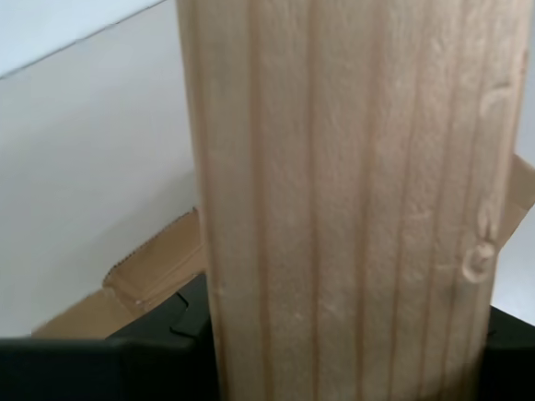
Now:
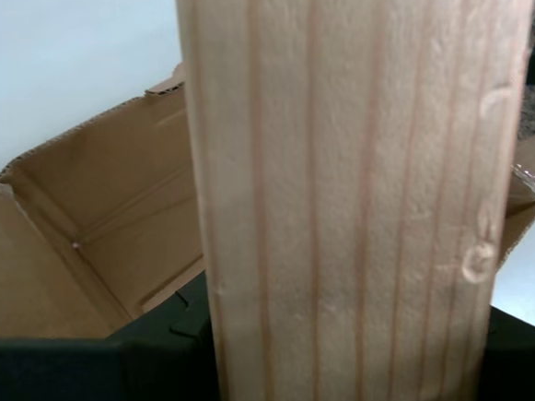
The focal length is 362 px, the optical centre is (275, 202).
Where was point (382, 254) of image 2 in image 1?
moved
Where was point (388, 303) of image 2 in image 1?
moved
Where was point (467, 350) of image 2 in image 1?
on the gripper
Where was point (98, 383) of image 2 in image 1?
on the gripper
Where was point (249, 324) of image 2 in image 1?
moved
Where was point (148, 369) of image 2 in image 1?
on the gripper
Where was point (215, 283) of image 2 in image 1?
on the gripper
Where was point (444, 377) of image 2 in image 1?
on the gripper
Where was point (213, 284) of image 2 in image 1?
on the gripper
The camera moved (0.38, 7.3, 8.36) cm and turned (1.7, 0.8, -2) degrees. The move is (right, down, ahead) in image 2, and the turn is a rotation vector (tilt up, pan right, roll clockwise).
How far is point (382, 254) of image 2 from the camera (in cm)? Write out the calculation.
In image 1: it moved, so can't triangulate
Depth by eye: about 5.4 cm
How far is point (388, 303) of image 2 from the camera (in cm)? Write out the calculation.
In image 1: it moved, so can't triangulate
Depth by eye: about 5.5 cm
